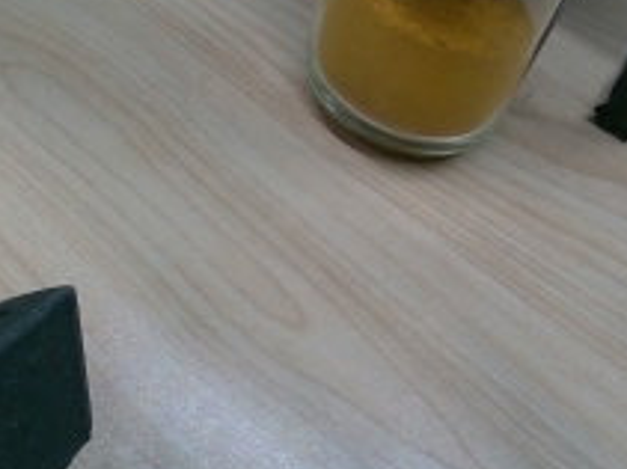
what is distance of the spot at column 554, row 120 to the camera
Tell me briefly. Around 310 mm.
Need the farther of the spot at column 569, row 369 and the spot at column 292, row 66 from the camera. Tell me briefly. the spot at column 292, row 66
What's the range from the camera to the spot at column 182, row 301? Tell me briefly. Roughly 193 mm from the viewpoint.
